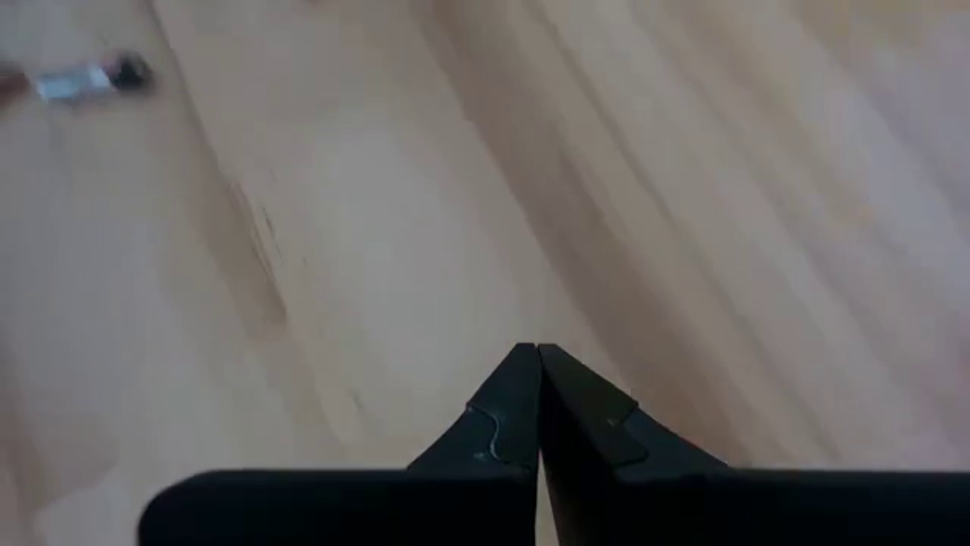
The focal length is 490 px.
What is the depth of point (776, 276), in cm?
18.9
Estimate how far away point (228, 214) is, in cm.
22.4
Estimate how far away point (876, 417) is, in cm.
17.5
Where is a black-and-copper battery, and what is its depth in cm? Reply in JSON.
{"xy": [118, 76], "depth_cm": 23.4}
